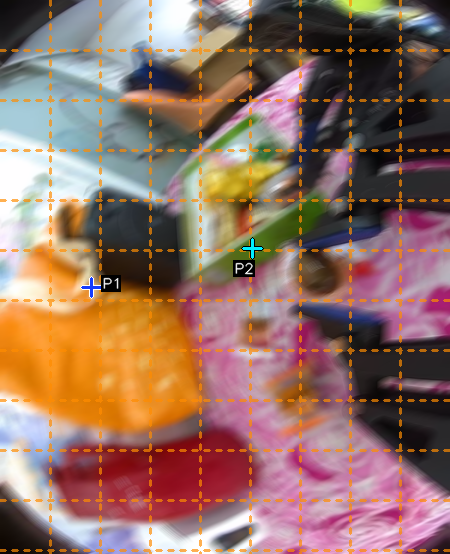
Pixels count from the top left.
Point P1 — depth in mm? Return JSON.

{"answer_mm": 267}

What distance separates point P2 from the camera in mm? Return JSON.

{"answer_mm": 269}

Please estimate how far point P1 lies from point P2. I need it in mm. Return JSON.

{"answer_mm": 251}

